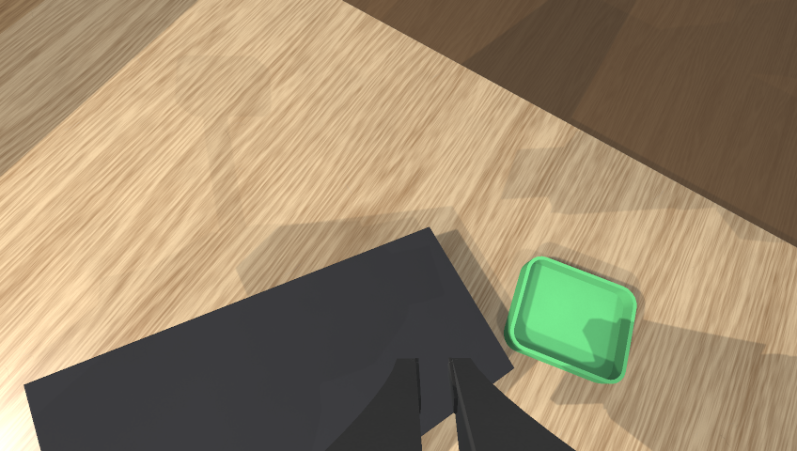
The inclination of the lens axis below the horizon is 70°.
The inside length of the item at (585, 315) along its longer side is 6.7 cm.
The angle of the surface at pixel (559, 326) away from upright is 90°.
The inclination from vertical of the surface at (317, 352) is 70°.
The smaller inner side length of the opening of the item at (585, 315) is 5.6 cm.
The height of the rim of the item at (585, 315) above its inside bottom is 1.1 cm.
